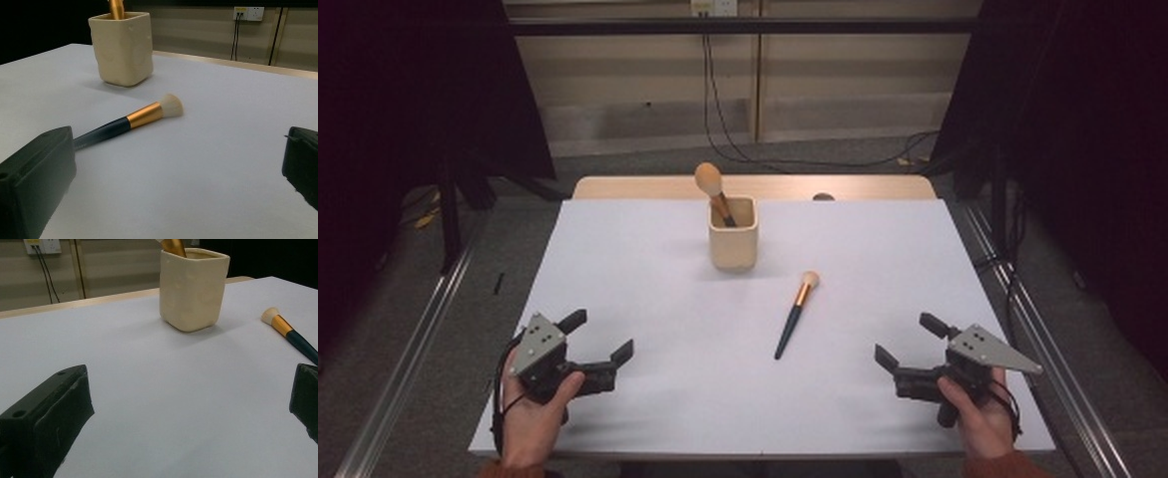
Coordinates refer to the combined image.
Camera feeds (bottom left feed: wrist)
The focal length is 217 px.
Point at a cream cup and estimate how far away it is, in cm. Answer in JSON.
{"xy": [193, 287], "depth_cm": 29.2}
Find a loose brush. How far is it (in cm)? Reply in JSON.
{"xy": [293, 336], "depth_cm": 32.1}
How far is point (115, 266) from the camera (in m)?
1.470
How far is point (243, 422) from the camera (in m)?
0.205
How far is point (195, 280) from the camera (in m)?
0.287
